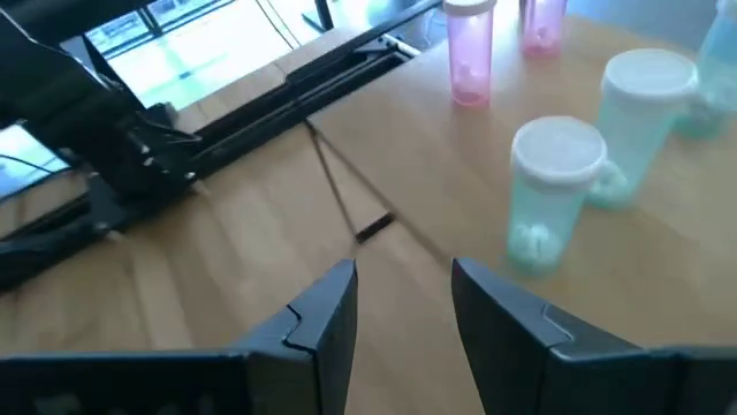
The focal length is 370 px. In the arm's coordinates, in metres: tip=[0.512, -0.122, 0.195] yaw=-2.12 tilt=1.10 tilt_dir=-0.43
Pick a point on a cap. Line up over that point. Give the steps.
Cap: pixel (559, 145)
Spot straight below the gripper: (430, 337)
Gap right in the image ≈ 0.049 m
Gap up in the image ≈ 0.030 m
Image right, in the arm's axes = (cos(yaw), sin(yaw)) = (cos(-2.12), sin(-2.12)) = (-0.522, -0.853)
Image up, in the arm's axes = (-sin(yaw), cos(yaw)) = (0.853, -0.522)
Move = gap right * image right + gap up * image up = 0.049 * (-0.522, -0.853) + 0.030 * (0.853, -0.522) = (0.000, -0.057) m
New position = tip + move = (0.512, -0.122) + (0.000, -0.057) = (0.512, -0.179) m
Length of the move = sqrt(0.000^2 + (-0.057)^2) = 0.057 m
Lined up already (within 0.02 m)? 0.057 >= 0.02, so no
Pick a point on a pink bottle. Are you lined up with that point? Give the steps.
Pink bottle: pixel (469, 76)
Spot straight below the gripper: (430, 337)
Gap right in the image ≈ 0.037 m
Gap up in the image ≈ 0.139 m
Image right, in the arm's axes = (cos(yaw), sin(yaw)) = (cos(-2.12), sin(-2.12)) = (-0.522, -0.853)
Image up, in the arm's axes = (-sin(yaw), cos(yaw)) = (0.853, -0.522)
Move = gap right * image right + gap up * image up = 0.037 * (-0.522, -0.853) + 0.139 * (0.853, -0.522) = (0.099, -0.104) m
New position = tip + move = (0.512, -0.122) + (0.099, -0.104) = (0.611, -0.226) m
Length of the move = sqrt(0.099^2 + (-0.104)^2) = 0.144 m
Lined up (within 0.02 m)? 0.144 >= 0.02, so no
